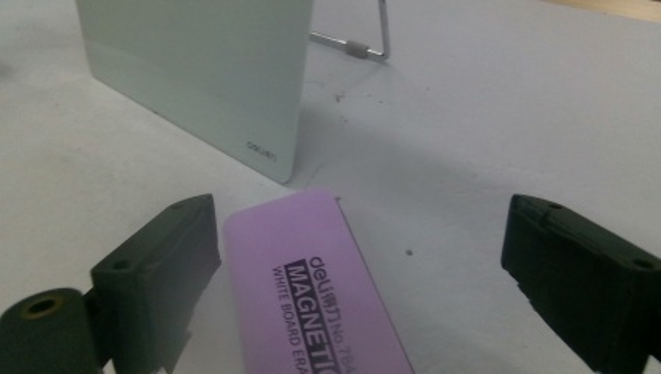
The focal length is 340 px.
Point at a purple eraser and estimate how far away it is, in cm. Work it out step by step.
Location: (315, 324)
Opposite edges: (237, 303), (371, 280)
Size in the image = √((371 - 237)² + (303 - 280)²) = 136 px
Physical size ≈ 4.9 cm
Distance = focal length × physical size / size in the image = 340 × 4.9 / 136 = 12.3 cm
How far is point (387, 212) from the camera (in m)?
0.175
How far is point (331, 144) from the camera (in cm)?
21.0
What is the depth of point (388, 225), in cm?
17.0
